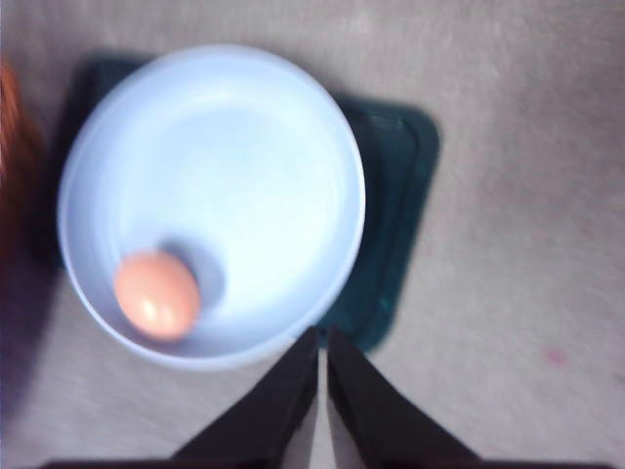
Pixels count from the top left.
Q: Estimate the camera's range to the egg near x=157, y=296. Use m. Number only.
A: 0.254
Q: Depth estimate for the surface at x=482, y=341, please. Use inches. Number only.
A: 10.4
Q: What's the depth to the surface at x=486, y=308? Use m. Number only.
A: 0.267
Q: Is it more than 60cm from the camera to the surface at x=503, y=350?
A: nope
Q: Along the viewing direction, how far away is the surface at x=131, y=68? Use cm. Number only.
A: 31.6
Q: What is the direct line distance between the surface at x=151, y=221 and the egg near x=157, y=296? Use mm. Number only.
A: 67
